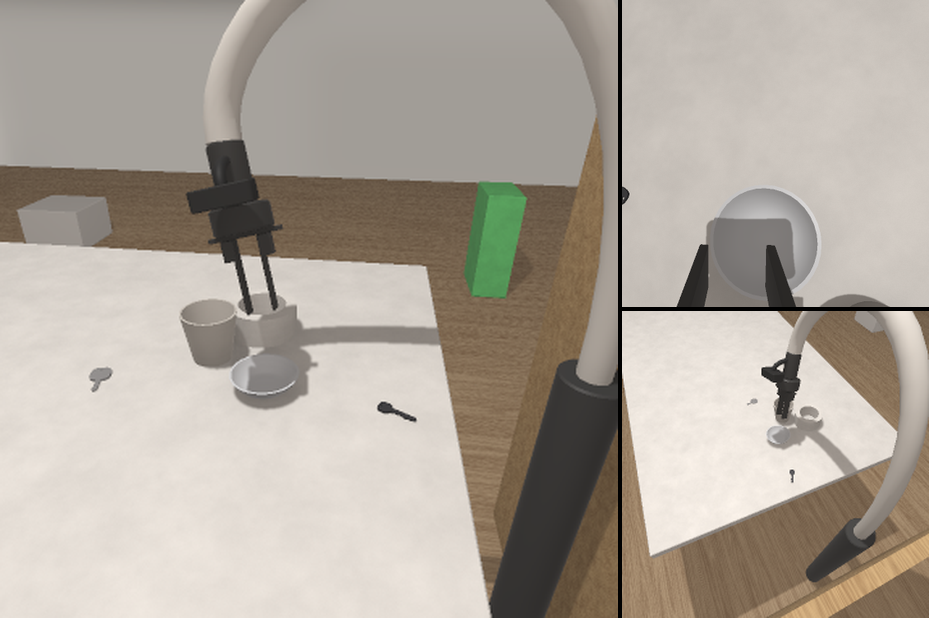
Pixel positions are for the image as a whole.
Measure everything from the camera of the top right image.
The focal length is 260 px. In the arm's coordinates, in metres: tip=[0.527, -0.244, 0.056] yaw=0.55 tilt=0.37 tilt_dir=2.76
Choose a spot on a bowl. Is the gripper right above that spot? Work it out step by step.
Bowl: at (758, 228)
Where the gripper would land: (764, 245)
Offset right in the image ~ -0.004 m
Offset up in the image ~ 0.014 m
Image right, in the arm's axes = (cos(yaw), sin(yaw)) = (cos(0.55), sin(0.55)) = (0.853, 0.523)
Image up, in the arm's axes = (-sin(yaw), cos(yaw)) = (-0.523, 0.853)
Move = offset right * image right + offset up * image up = -0.004 * (0.853, 0.523) + 0.014 * (-0.523, 0.853) = (-0.011, 0.010) m
Goal = tip + move = (0.527, -0.244) + (-0.011, 0.010) = (0.516, -0.234) m
Distance to move = sqrt((-0.011)**2 + 0.010**2) = 0.015 m
Lined up (within 0.02 m)? 0.015 < 0.02, so yes
